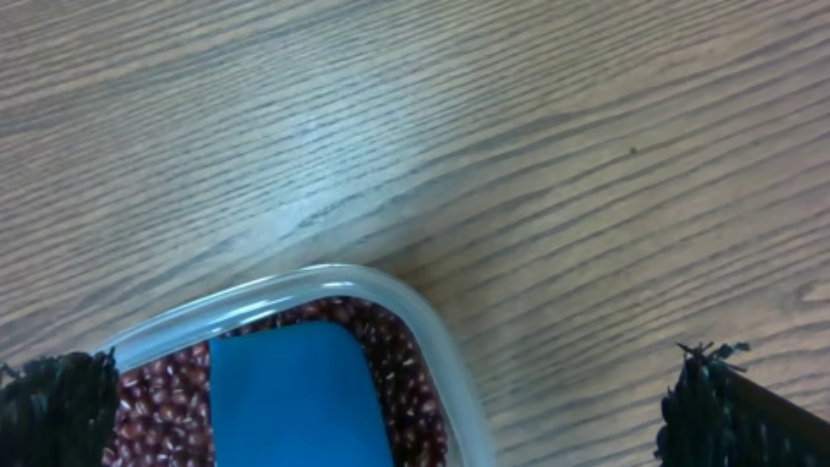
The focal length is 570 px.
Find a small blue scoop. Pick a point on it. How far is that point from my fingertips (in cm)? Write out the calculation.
Where the fingertips would meet: pixel (397, 385), depth ≈ 9.5 cm
Small blue scoop: pixel (295, 407), depth ≈ 16.6 cm
Ahead = object depth − fingertip depth = 16.6 − 9.5 = 7.1 cm
Right of the fingertips ≈ -3.0 cm
Down from the fingertips ≈ 3.3 cm
Straight-line distance = √(ahead² + right² + down²) = √(7.1² + (-3.0)² + 3.3²) = 8.4 cm
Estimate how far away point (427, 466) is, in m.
0.225
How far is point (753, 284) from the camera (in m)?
0.271
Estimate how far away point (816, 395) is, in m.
0.269
